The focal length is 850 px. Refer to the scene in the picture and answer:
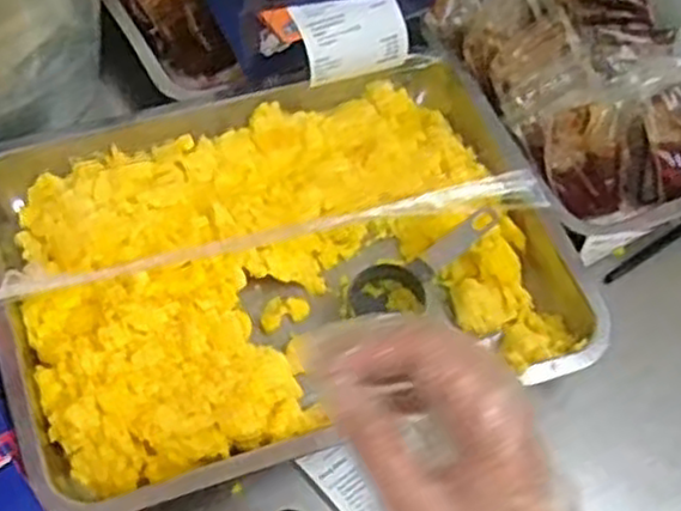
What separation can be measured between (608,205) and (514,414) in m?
0.407

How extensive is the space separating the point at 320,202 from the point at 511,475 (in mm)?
352

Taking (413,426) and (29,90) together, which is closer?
(413,426)

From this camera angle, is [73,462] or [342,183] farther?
[342,183]

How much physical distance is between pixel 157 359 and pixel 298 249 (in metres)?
0.144

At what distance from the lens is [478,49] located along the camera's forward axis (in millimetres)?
700

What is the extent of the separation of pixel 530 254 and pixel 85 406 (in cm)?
33.8

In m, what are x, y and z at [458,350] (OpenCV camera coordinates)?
(0.044, 0.037, 0.326)

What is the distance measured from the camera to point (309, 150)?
0.669m

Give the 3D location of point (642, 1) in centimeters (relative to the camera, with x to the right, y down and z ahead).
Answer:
(24.0, -20.2, 73.3)

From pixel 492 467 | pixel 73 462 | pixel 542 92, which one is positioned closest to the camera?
pixel 492 467

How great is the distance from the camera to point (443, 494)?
0.312 m

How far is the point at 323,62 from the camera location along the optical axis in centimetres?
63.5

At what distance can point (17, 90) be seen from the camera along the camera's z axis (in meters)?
0.603

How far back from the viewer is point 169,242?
23.56 inches

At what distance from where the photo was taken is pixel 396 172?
2.156ft

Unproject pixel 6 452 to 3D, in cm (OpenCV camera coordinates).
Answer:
(-20.2, 11.9, 48.5)

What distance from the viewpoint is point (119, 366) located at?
52.5 centimetres

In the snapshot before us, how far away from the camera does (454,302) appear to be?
62.7 cm

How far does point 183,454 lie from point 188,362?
61 millimetres

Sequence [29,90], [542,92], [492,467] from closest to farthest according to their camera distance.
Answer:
[492,467]
[29,90]
[542,92]

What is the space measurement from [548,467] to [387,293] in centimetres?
29.9

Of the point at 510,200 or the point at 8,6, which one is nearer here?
the point at 8,6
